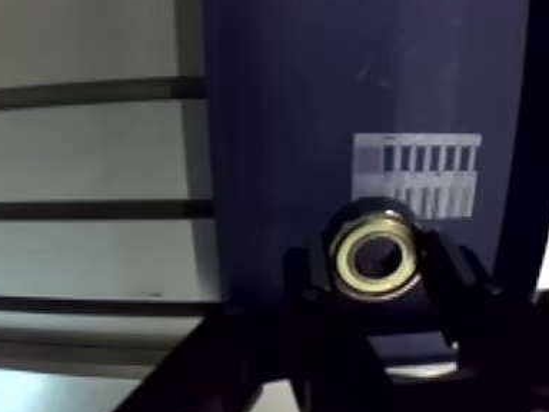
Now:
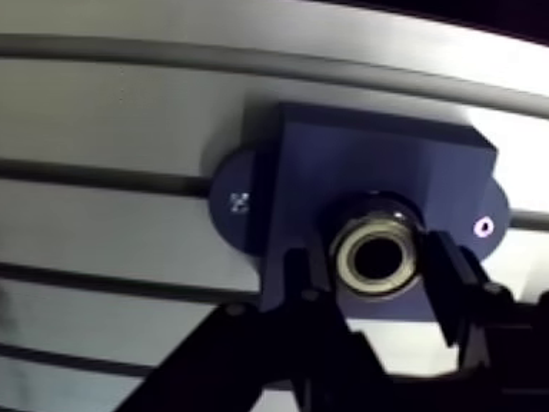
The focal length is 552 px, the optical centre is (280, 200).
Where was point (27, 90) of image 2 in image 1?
out of view
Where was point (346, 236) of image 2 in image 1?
moved
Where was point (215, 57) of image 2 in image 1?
out of view
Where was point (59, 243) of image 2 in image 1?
out of view
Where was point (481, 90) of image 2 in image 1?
out of view
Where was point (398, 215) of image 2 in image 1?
moved
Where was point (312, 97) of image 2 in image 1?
out of view
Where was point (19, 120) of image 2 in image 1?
out of view
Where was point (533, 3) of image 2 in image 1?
out of view
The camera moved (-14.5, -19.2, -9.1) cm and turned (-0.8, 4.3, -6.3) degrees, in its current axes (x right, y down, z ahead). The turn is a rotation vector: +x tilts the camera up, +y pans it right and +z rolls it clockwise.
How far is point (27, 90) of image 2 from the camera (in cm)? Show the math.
Match in image 1: out of view, so can't triangulate
Depth by eye ≈ 18.7 cm
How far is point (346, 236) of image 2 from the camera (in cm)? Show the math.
Match in image 1: it moved, so can't triangulate
Depth by eye ≈ 17.7 cm
